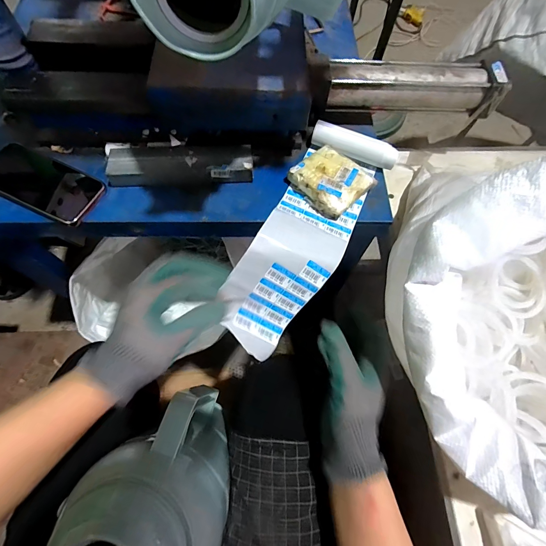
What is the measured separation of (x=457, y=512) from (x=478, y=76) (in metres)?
0.594

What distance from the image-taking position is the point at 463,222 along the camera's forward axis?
28.0 cm

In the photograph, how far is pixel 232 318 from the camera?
430 millimetres

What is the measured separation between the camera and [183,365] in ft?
2.862

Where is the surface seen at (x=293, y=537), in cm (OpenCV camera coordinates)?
(2.2, 28.6, 34.7)

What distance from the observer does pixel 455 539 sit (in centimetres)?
37.4

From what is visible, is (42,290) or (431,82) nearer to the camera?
(431,82)

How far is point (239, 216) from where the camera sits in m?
0.452

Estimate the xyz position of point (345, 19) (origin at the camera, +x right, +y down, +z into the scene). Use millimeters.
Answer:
(147, -512, 650)

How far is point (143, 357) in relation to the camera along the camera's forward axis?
29.3 cm

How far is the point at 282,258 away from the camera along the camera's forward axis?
0.408 metres

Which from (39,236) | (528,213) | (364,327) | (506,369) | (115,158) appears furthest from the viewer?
(39,236)

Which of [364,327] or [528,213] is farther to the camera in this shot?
[364,327]

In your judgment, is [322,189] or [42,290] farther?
[42,290]

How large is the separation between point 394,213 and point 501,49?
1.704 feet

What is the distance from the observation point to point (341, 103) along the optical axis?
1.617ft

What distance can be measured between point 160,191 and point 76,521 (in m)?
0.383

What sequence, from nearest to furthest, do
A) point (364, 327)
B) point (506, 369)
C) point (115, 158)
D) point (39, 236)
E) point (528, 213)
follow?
point (528, 213) → point (506, 369) → point (364, 327) → point (115, 158) → point (39, 236)

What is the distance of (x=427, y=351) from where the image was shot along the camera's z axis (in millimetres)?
277

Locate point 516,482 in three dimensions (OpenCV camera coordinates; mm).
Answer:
(198, 170, 262)

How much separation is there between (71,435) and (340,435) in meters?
0.247

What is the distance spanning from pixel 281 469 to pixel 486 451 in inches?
8.13

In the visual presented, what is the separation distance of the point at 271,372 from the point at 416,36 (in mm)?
2082
